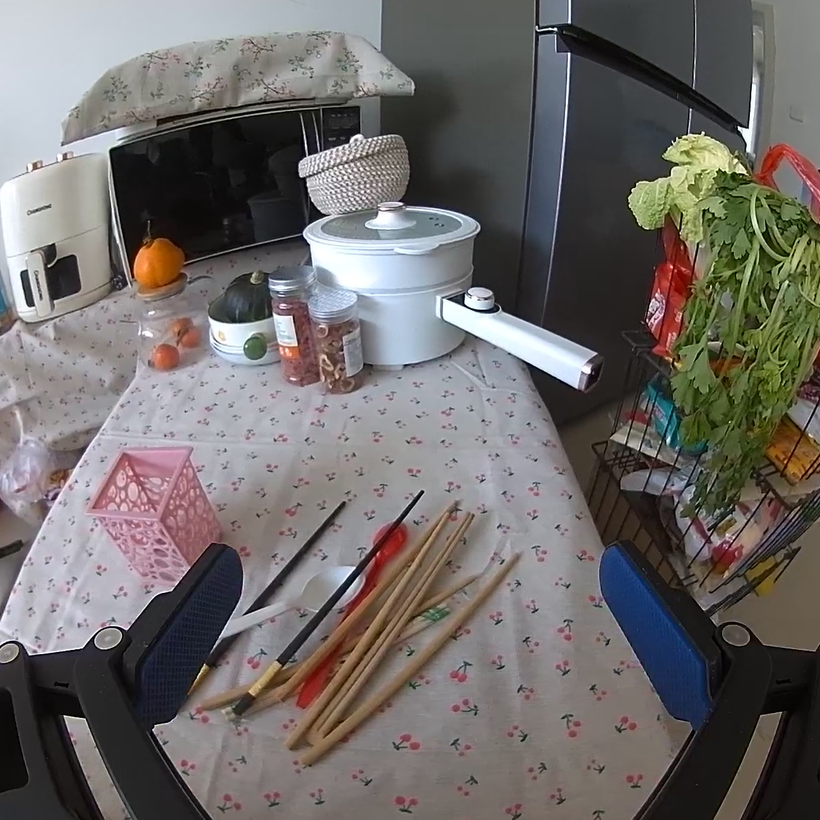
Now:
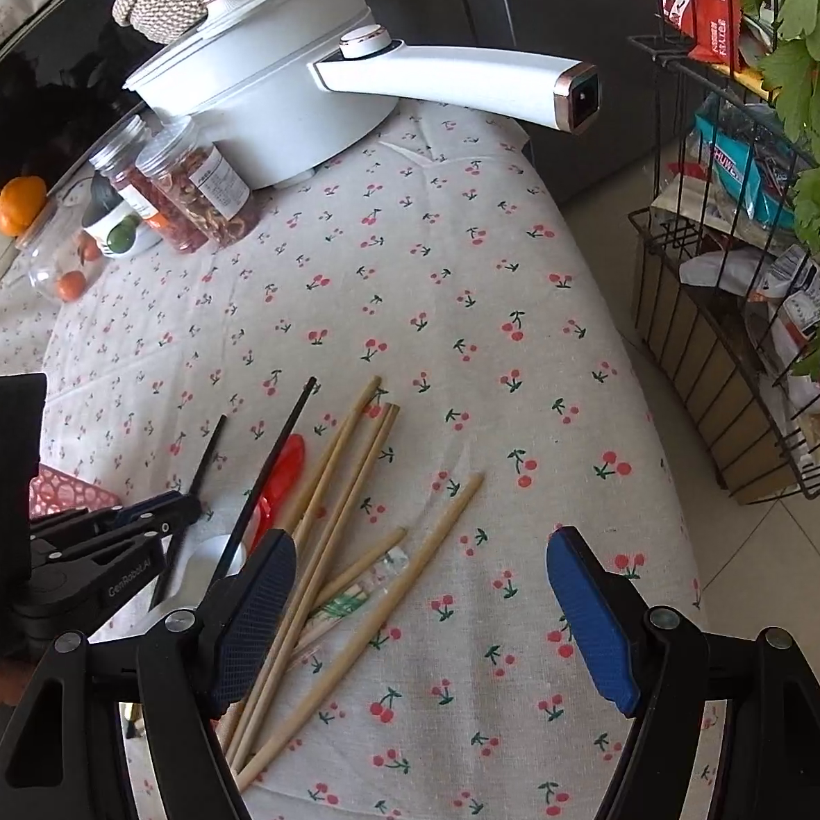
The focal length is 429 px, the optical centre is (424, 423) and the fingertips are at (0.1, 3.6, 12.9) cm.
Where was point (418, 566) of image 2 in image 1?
[482, 597]
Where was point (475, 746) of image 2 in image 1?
[520, 694]
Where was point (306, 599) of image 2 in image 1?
[410, 609]
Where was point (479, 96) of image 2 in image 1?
[538, 359]
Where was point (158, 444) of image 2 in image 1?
[273, 505]
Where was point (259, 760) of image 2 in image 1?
[348, 724]
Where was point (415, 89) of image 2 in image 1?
[503, 343]
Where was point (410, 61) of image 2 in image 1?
[505, 325]
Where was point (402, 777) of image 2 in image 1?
[473, 718]
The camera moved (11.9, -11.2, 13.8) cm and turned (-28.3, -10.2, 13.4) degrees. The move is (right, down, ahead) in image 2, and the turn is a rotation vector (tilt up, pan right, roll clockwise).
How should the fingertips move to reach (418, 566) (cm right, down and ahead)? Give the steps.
Same point in image 1: (482, 597)
Lens distortion: small
With the camera's turn undone = (482, 597) rotated by (28.3, 10.2, -13.4) degrees = (571, 353)
Parallax in y = 353 − 566 = -213 px
Pixels from centre = 353 − 423 = -70 px
Depth = (focal length × move down − pixels from centre × move ahead) ÷ parallax = (429 × (-11.2) − (-70) × 13.8) ÷ (-213) = (-4804.8 − (-966)) ÷ (-213) = -3838.8 ÷ (-213) = 18.0 cm
Right of the camera ≈ -0.3 cm
Down from the camera ≈ 6.2 cm
From the fingertips = (right, down, depth) − fingertips = (-0.3, 6.2, 18.0) − (0.1, 3.6, 12.9) = (-0.4, 2.6, 5.1) cm
Is that point where the fingertips would close? no
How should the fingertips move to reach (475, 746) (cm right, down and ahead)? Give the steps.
Same point in image 1: (520, 694)
Lens distortion: significant, but it mostly cancels in the depth
With the camera's turn undone = (520, 694) rotated by (28.3, 10.2, -13.4) degrees = (617, 428)
Parallax in y = 428 − 746 = -318 px
Pixels from centre = 428 − 423 = 5 px
Depth = (focal length × move down − pixels from centre × move ahead) ÷ parallax = (429 × (-11.2) − 5 × 13.8) ÷ (-318) = (-4804.8 − 69) ÷ (-318) = -4873.8 ÷ (-318) = 15.3 cm
Right of the camera ≈ 2.3 cm
Down from the camera ≈ 14.6 cm
From the fingertips = (right, down, depth) − fingertips = (2.3, 14.6, 15.3) − (0.1, 3.6, 12.9) = (2.2, 11.0, 2.4) cm
Is that point where the fingertips would close? no
